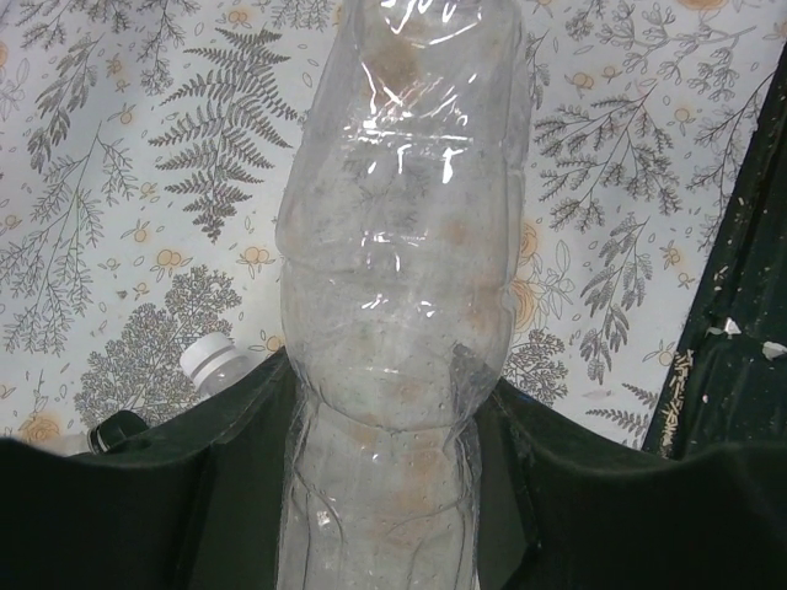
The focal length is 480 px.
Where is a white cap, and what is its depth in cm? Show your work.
Pixel: (214, 349)
Endpoints: (184, 373), (229, 341)
Apparent size = sqrt((229 - 184)^2 + (373 - 341)^2) = 55 px
True size ≈ 2.9 cm
Depth = focal length * true size / apparent size = 480 * 2.9 / 55 = 25.3 cm
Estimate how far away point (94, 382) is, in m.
0.31
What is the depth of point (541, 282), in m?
0.30
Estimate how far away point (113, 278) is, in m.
0.32
